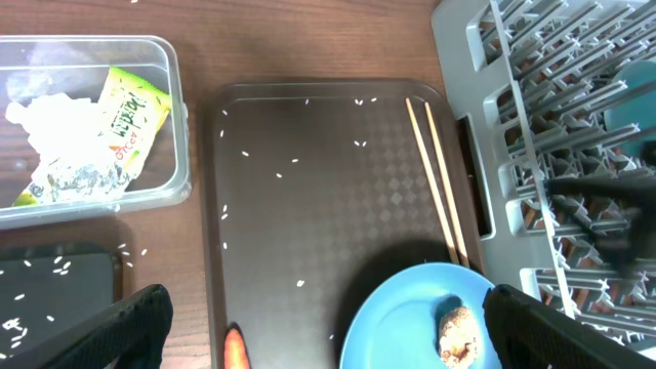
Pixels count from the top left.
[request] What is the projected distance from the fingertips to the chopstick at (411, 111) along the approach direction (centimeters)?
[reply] 33.9
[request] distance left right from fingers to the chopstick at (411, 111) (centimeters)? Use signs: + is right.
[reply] 9.9
